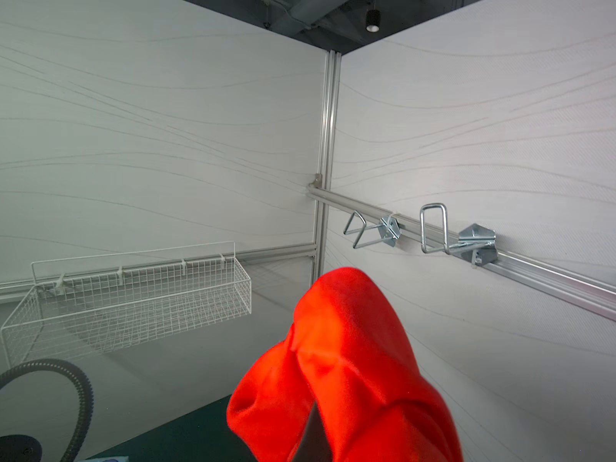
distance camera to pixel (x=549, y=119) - 13 inches.
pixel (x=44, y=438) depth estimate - 26 inches.
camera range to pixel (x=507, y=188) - 15 inches.
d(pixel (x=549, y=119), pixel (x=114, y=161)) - 31 inches.
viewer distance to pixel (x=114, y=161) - 23 inches.
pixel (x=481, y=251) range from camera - 16 inches.
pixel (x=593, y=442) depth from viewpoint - 13 inches.
